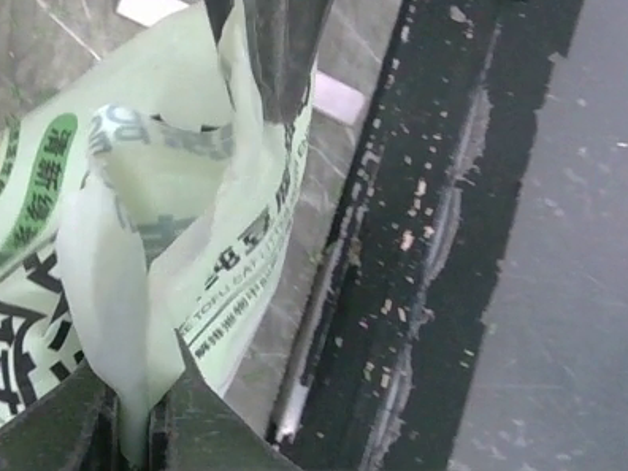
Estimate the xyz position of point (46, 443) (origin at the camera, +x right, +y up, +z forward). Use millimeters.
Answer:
(-32, -25, 77)

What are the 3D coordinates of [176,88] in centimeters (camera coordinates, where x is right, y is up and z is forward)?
(-3.5, 3.8, 17.2)

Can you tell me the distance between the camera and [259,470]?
0.238ft

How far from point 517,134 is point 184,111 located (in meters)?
0.35

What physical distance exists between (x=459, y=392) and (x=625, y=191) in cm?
19.4

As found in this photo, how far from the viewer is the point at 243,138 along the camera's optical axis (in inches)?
5.43

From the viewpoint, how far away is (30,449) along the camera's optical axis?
7.5 centimetres

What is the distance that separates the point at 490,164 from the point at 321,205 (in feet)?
0.41

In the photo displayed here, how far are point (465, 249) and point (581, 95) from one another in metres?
0.14

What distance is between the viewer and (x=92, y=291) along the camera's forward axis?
4.20 inches

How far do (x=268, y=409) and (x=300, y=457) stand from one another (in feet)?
0.11

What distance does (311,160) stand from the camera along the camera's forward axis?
40.2cm

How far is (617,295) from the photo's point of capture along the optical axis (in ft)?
1.69

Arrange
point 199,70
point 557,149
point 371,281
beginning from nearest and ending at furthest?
1. point 199,70
2. point 371,281
3. point 557,149

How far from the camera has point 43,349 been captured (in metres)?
0.14

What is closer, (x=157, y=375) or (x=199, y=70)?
(x=157, y=375)

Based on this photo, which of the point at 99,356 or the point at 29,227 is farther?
the point at 29,227

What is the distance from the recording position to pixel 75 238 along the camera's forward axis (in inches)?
4.28

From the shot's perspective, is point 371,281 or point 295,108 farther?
point 371,281

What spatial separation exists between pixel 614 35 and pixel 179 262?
483 millimetres

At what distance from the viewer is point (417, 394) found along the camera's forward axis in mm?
425

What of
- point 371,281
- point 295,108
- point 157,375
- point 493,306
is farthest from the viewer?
point 493,306

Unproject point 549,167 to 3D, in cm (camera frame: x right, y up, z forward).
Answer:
(14.9, 4.4, 48.6)
